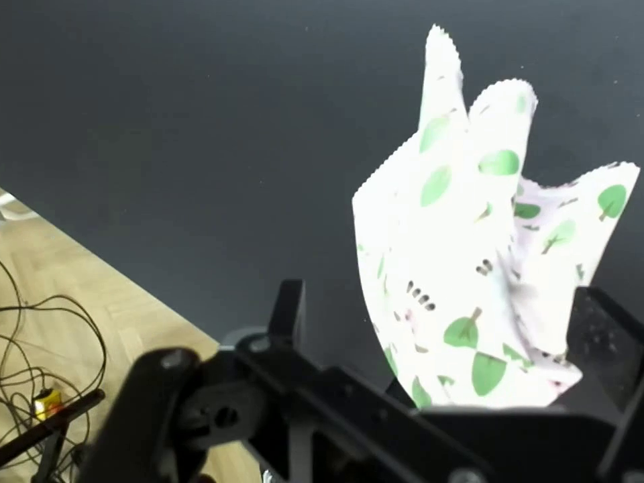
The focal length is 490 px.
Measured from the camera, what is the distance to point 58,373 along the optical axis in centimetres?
203.7

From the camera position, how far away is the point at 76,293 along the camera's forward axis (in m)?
1.878

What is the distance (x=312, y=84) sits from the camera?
444 mm

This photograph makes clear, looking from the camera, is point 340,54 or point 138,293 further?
point 138,293

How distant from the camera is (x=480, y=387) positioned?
174mm

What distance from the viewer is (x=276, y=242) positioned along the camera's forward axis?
19.74 inches

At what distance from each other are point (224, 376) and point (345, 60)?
1.205ft

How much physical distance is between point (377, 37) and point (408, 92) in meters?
0.053

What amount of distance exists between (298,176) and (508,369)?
33.3 centimetres

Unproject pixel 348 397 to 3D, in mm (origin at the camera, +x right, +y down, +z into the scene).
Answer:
(5, 29, 90)

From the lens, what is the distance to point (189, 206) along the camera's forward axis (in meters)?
0.535

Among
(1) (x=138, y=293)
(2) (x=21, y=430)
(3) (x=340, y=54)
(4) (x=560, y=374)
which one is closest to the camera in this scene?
(4) (x=560, y=374)

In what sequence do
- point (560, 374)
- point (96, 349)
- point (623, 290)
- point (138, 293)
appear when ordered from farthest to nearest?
1. point (96, 349)
2. point (138, 293)
3. point (623, 290)
4. point (560, 374)

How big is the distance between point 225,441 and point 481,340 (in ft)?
0.315

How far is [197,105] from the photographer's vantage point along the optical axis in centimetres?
49.9

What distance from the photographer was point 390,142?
0.427 m

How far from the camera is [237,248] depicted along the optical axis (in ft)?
1.716

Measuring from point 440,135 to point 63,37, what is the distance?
1.667 feet

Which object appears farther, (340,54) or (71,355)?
(71,355)

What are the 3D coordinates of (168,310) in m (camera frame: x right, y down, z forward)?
(-0.526, 0.239, 1.719)

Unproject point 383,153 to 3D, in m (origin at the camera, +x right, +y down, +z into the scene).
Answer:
(0.054, -0.078, 0.432)

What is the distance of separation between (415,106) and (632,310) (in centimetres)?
24.1

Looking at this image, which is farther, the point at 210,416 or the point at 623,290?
the point at 623,290
